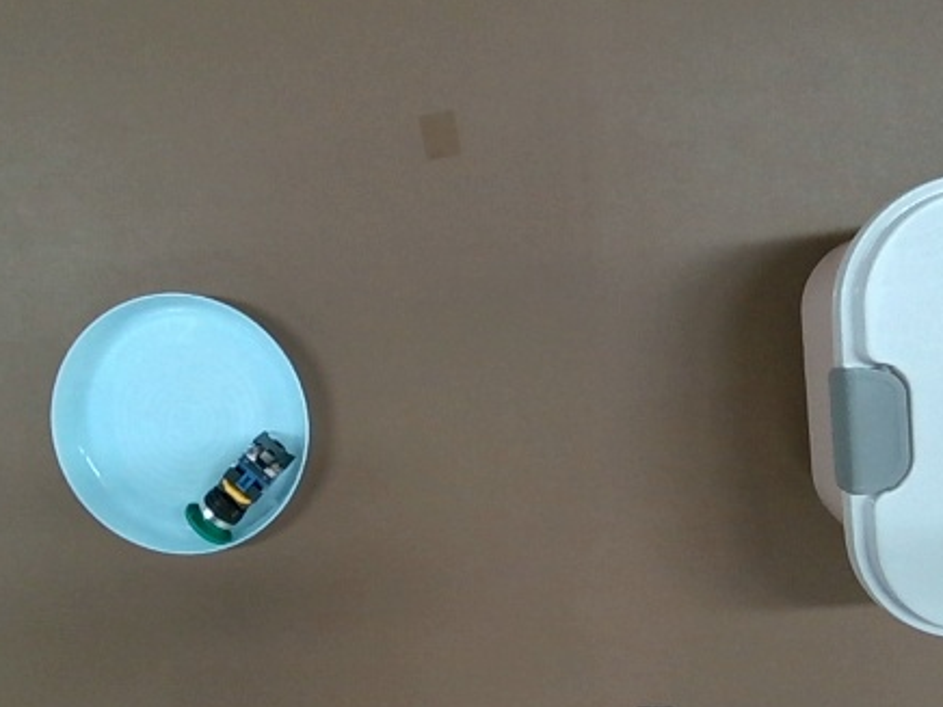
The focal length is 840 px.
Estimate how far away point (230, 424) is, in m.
0.596
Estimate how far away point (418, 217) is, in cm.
56.9
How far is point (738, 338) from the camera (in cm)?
56.5
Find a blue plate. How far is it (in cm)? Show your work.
Location: (167, 388)
Opposite edges: (179, 295), (179, 552)
Size in pixels = 552 − 295 = 257 px
Actual size ≈ 18.2 cm
Depth = focal length × actual size / size in pixels = 840 × 18.2 / 257 = 59.5 cm
